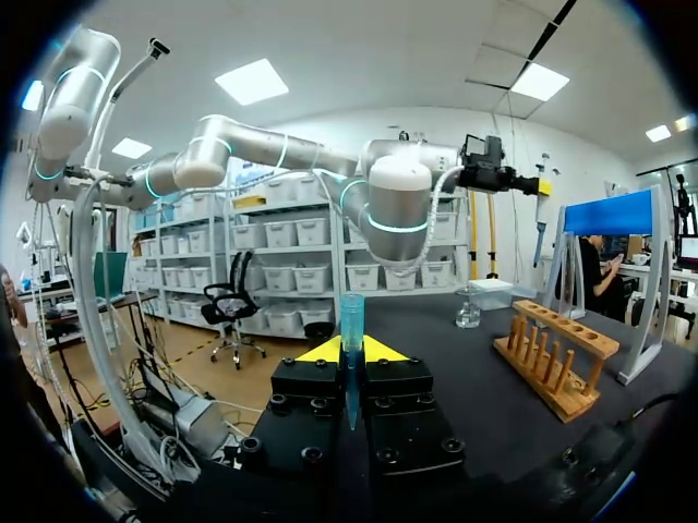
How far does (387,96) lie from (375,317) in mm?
2573

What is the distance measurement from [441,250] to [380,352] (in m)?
2.348

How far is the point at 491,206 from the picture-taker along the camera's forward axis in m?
1.885

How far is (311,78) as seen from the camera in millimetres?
1830

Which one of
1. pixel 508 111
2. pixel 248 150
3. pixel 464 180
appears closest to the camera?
pixel 464 180

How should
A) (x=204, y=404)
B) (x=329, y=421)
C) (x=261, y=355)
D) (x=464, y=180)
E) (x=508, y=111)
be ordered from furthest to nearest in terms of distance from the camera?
(x=508, y=111), (x=261, y=355), (x=204, y=404), (x=464, y=180), (x=329, y=421)

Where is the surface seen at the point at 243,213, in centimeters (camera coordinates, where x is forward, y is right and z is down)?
(215.0, -112.5, -42.5)

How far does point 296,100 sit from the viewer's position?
2191mm

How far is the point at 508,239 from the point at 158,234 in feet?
14.723

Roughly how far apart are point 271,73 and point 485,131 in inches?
100.09

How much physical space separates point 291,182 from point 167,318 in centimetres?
260.4

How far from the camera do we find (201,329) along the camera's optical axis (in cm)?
233.7

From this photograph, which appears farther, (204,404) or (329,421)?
(204,404)

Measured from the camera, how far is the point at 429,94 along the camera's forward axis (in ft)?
6.802

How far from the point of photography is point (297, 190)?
208.2cm

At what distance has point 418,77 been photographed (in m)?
1.801

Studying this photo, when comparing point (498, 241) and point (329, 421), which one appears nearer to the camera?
point (329, 421)

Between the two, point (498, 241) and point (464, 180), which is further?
point (498, 241)

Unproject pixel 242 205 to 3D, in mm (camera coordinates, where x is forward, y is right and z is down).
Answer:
(2184, -1162, -515)

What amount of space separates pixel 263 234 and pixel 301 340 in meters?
1.138

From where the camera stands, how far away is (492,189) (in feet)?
1.181

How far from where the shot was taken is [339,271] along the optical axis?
6.578 feet

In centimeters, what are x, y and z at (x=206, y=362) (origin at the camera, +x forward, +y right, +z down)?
(156.9, -129.9, 95.6)
